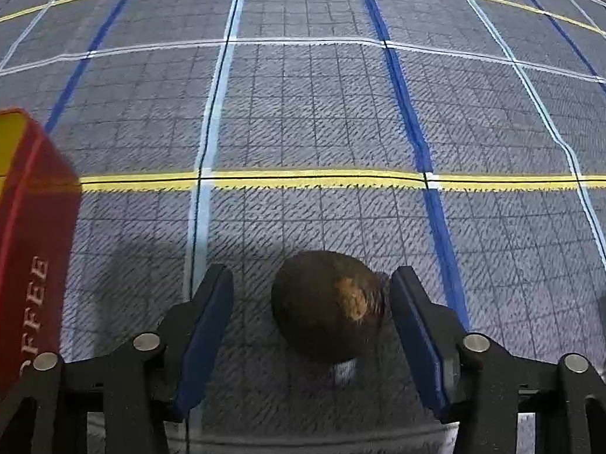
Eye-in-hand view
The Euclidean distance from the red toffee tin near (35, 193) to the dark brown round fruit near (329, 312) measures twelve centimetres.
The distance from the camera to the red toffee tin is eleven centimetres.
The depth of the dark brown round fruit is ten centimetres.
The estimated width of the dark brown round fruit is four centimetres.
